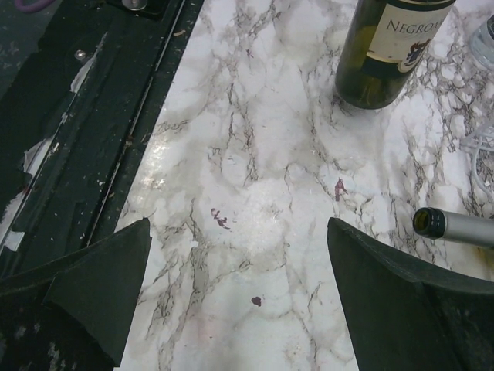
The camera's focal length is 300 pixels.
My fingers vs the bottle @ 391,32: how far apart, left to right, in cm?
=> For the bottle @ 391,32: 12.7 centimeters right.
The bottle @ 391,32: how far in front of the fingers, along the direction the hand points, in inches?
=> That'd be 7.1 inches.
